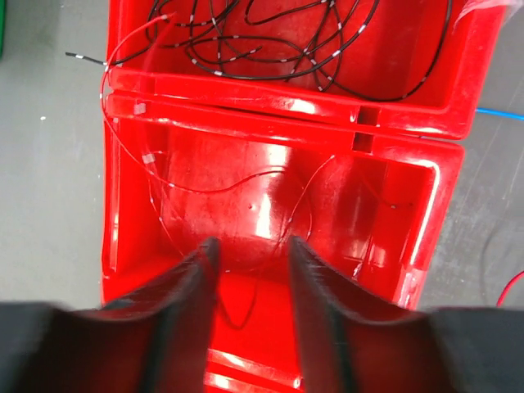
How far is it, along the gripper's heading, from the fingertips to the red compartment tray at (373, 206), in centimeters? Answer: 4.2
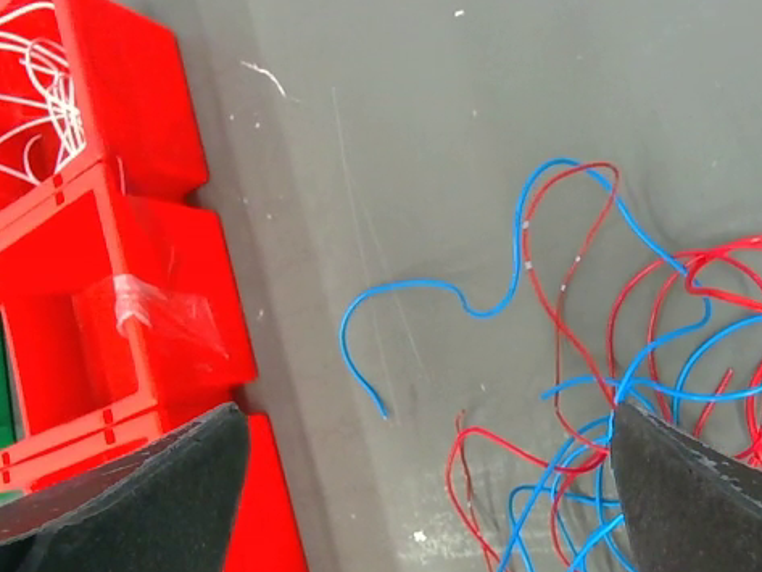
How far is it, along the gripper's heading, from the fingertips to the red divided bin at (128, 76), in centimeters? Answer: 24.2
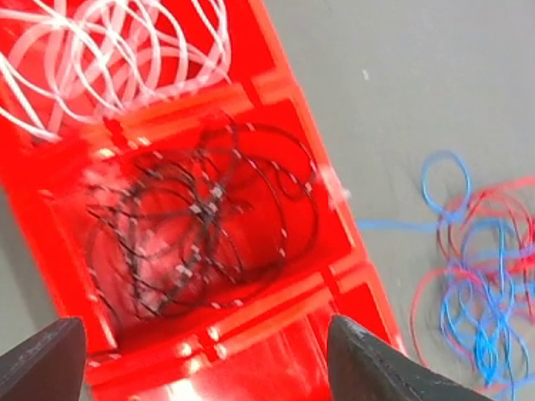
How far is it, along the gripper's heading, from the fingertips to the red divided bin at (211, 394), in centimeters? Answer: 9.0
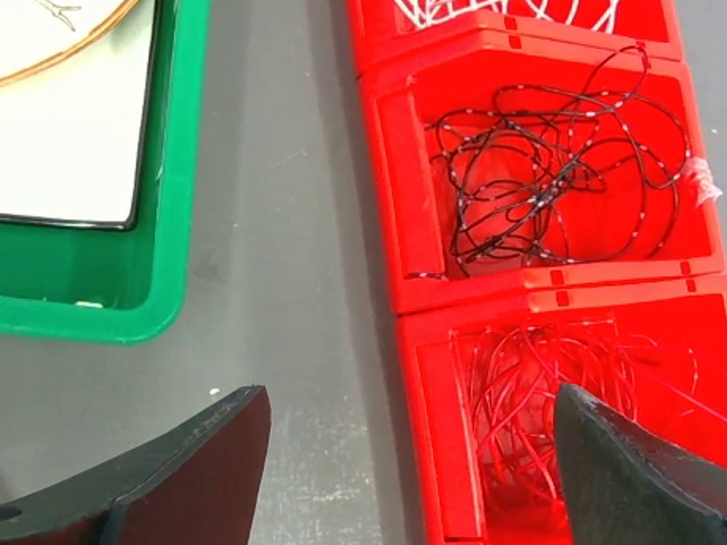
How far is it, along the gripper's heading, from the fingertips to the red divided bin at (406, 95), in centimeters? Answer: 19.1
